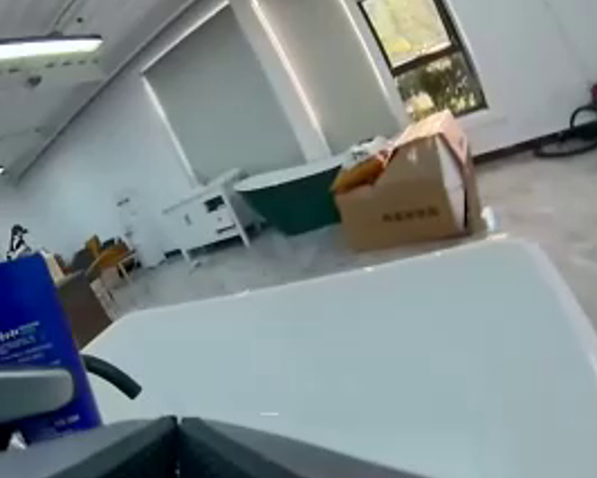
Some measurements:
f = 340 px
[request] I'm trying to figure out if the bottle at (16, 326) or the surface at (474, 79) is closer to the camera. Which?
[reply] The bottle at (16, 326).
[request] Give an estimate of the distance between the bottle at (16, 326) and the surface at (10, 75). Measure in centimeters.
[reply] 396.5 centimeters.
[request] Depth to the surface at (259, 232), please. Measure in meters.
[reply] 4.194 meters.
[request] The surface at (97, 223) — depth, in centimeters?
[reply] 466.6 centimeters.
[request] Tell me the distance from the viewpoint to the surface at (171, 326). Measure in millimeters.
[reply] 1185 millimeters.
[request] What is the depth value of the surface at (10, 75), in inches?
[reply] 96.2 inches.
